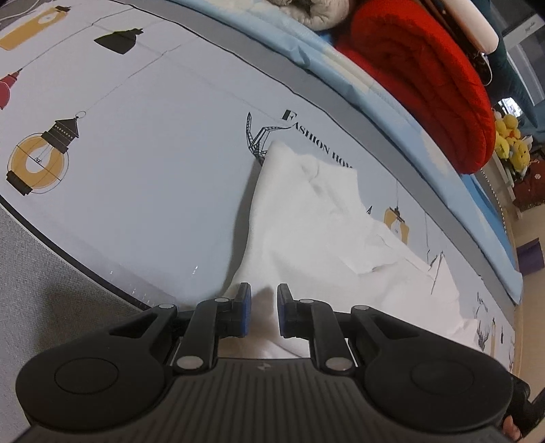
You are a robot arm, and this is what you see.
Which of the white garment near (307, 222) or the folded red blanket near (426, 85) is the shorter distance from the camera? Answer in a sentence. In this photo, of the white garment near (307, 222) and the folded red blanket near (426, 85), the one closer to the camera is the white garment.
Along the viewing direction, how far away is the light blue sheet near (341, 68)? Answer in a sentence. By my estimate, the light blue sheet near (341, 68) is 38.1 cm from the camera.
how far is it the pale printed bedsheet near (136, 153) to the light blue sheet near (341, 68)
Answer in a sentence. The estimated distance from the light blue sheet near (341, 68) to the pale printed bedsheet near (136, 153) is 39.0 cm.
How far is the pale printed bedsheet near (136, 153) from me, looking through this camera? Answer in a sentence. The distance between the lens and the pale printed bedsheet near (136, 153) is 18.3 cm.
Give me the range from the camera to point (128, 137). Tell me briefly. The camera is separated from point (128, 137) by 18.3 cm.
Camera distance of point (126, 46)? Answer in a sentence. Relative to the camera, point (126, 46) sits at a depth of 20.9 cm.
